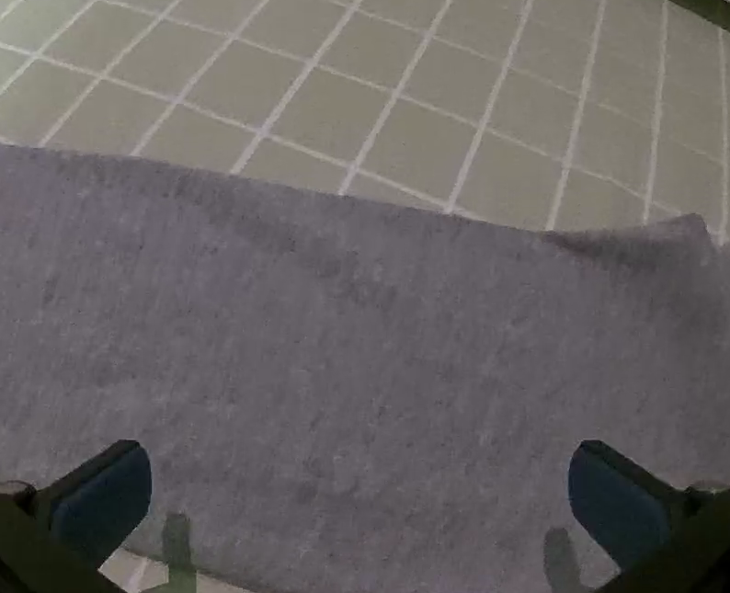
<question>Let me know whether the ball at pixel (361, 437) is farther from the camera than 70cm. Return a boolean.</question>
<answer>Ball not visible.</answer>
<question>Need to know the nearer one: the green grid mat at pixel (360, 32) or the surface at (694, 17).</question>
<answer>The green grid mat at pixel (360, 32).</answer>
